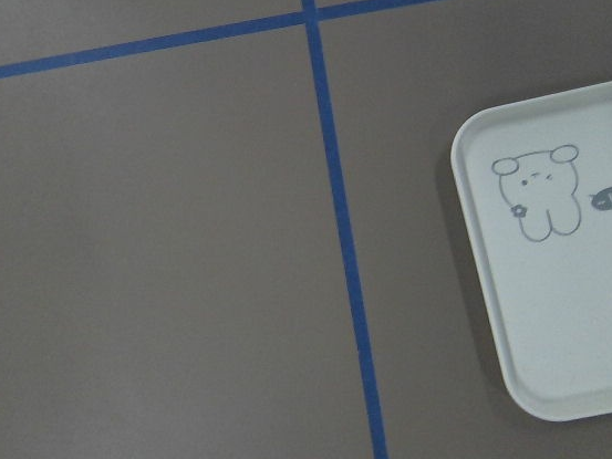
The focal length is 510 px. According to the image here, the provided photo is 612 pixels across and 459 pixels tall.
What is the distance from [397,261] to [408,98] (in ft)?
0.392

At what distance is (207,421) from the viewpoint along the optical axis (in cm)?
38.2

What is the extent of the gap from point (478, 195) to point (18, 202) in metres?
0.349

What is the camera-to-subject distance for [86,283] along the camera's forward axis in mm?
390

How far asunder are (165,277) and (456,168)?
228 millimetres

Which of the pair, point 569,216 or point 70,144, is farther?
point 70,144

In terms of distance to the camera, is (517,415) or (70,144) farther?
(70,144)

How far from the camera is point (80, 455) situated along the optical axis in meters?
0.387

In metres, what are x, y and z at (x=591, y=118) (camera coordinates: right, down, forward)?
(0.202, -0.078, 0.369)

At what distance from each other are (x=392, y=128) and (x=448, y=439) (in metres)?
0.227

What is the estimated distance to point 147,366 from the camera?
385mm

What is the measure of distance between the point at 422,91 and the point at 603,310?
0.656 feet

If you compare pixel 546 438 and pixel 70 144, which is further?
pixel 70 144

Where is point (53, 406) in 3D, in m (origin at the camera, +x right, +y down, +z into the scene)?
(-0.193, 0.136, 0.389)

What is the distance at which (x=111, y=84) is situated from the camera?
1.288ft

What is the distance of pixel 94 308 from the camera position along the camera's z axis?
15.31 inches

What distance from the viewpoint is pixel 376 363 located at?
0.376 meters

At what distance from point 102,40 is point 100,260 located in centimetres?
17.1

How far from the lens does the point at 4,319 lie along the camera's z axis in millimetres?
393

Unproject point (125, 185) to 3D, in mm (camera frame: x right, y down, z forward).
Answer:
(-138, -34, 390)

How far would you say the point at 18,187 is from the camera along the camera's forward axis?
39.5 cm
